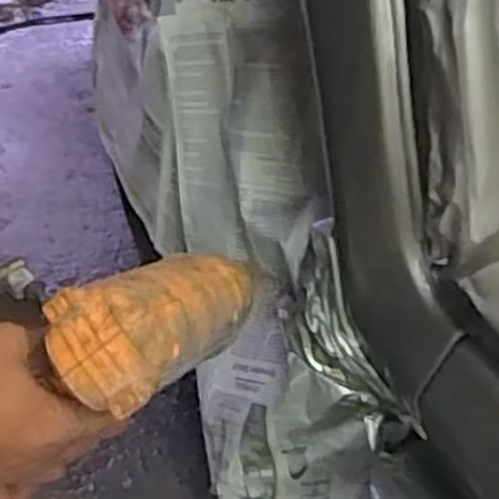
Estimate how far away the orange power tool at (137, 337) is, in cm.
49.1
